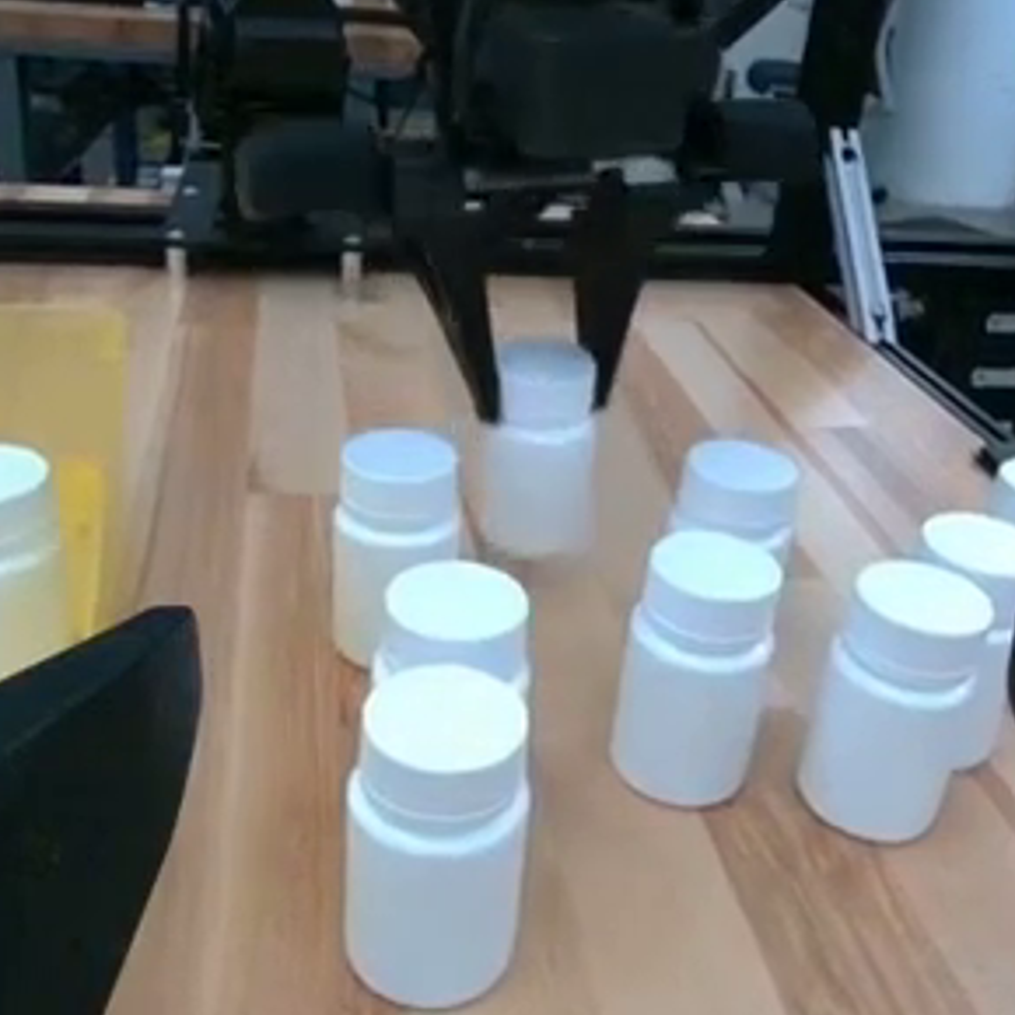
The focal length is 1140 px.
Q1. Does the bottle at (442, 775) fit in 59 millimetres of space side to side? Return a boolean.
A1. true

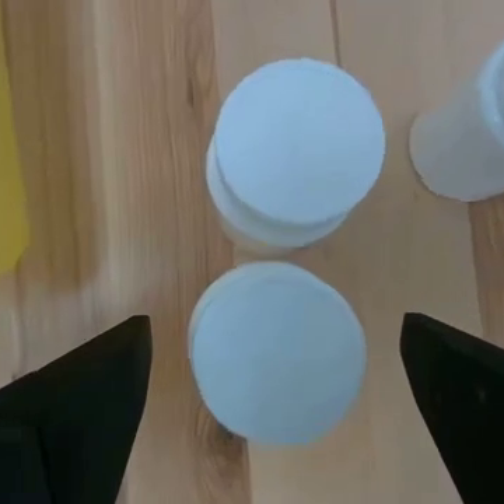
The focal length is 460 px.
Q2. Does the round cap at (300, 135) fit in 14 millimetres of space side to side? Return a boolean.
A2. false

